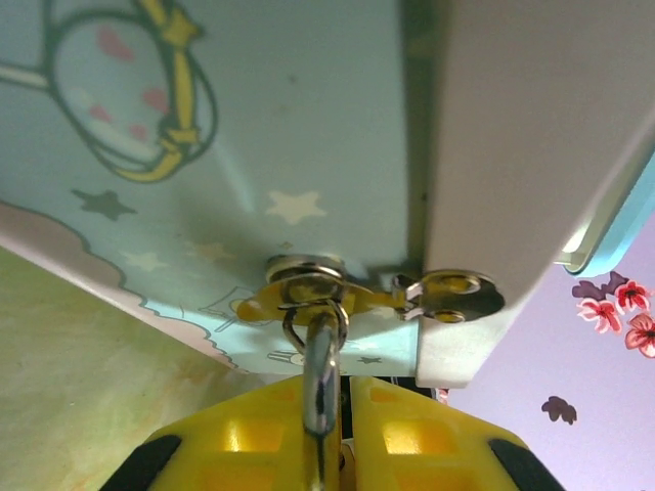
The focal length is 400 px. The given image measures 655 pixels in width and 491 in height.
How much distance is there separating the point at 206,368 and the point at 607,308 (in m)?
0.600

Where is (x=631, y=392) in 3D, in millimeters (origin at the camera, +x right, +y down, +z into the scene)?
(401, 194, 524)

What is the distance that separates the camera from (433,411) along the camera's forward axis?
0.232 ft

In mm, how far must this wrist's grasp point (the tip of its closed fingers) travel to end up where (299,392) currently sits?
16

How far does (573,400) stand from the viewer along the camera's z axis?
0.535 meters

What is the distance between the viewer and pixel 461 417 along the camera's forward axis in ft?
0.223

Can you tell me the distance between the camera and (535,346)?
56.2 centimetres

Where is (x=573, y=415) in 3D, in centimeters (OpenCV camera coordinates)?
(32.8, 22.7, 53.0)

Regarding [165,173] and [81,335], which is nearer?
[165,173]

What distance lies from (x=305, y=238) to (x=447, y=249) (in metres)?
0.022

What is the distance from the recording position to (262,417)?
0.230 feet

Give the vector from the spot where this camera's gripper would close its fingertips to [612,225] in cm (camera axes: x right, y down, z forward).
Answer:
(14.8, -4.0, 11.4)

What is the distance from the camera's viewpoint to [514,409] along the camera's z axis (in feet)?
1.792

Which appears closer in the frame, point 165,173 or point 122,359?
point 165,173

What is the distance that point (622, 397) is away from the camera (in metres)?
0.525

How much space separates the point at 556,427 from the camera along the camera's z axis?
531 mm

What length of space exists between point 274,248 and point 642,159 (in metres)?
0.191

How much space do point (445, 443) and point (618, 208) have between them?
0.638ft

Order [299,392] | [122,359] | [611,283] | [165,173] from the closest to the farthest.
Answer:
1. [165,173]
2. [299,392]
3. [122,359]
4. [611,283]

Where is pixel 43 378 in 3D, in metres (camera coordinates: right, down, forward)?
(-0.058, 0.027, 0.081)

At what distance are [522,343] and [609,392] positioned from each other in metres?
0.120

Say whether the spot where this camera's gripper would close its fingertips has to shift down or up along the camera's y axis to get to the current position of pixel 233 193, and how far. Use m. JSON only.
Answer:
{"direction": "up", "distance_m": 0.037}

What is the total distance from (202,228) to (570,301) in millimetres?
628

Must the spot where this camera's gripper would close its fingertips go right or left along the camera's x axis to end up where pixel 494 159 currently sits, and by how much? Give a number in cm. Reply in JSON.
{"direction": "right", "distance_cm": 1.9}

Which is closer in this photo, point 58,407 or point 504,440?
point 504,440

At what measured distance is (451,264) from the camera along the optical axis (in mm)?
63

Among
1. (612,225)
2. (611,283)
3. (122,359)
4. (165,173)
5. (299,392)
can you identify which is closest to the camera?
(165,173)
